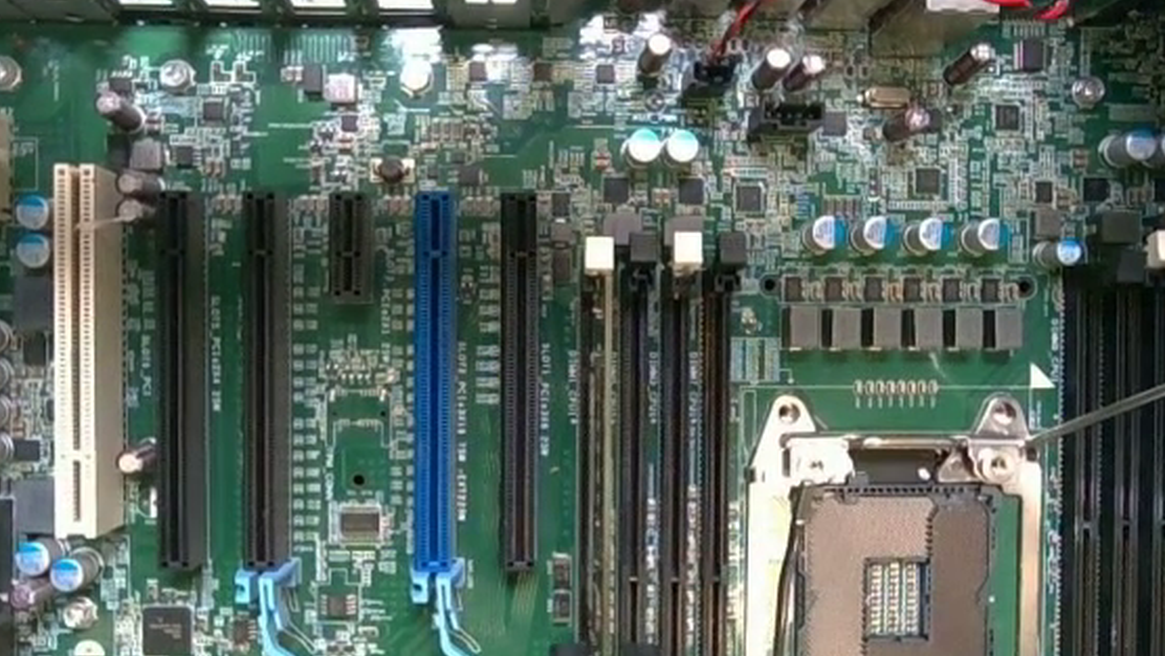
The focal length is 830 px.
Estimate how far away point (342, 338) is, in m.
0.204
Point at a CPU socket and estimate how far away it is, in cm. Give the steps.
Position in the image: (891, 583)
Edges: (799, 598), (983, 602)
Span in pixels = sqrt((983 - 799)^2 + (602 - 598)^2) = 184 px
Actual span ≈ 4.8 cm
Distance = focal length * actual span / span in pixels = 830 * 4.8 / 184 = 21.7 cm
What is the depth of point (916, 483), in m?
0.209
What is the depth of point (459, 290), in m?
0.206
